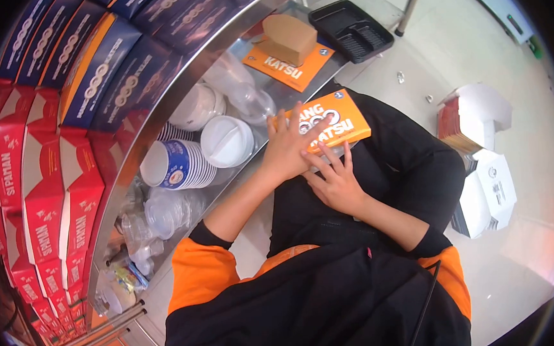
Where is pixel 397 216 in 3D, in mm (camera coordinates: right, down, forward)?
(232, 79, 322)

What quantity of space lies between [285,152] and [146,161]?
0.327 meters

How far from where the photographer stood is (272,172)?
0.352m

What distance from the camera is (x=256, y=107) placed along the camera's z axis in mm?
502

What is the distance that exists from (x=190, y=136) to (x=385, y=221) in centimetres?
55.9

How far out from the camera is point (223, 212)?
33.9 cm

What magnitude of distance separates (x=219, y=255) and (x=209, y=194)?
0.384m

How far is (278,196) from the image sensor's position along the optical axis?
0.507 meters

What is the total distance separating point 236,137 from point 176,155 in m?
0.152

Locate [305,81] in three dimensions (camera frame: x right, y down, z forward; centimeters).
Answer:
(7.7, -24.7, 49.1)

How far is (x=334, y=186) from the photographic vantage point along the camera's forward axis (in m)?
0.340

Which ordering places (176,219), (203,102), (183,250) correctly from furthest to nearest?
(176,219)
(203,102)
(183,250)

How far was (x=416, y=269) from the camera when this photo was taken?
224 mm

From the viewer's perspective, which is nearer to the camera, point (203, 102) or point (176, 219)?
point (203, 102)

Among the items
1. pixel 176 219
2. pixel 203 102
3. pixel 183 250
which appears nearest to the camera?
pixel 183 250

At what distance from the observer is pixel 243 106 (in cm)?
43.9

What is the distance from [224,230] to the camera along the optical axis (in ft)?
1.107

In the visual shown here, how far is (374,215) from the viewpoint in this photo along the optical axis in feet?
1.084

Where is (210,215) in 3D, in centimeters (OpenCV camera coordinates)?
(-12.5, 7.9, 35.0)

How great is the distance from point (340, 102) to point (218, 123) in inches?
11.71

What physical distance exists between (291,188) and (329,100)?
0.742ft
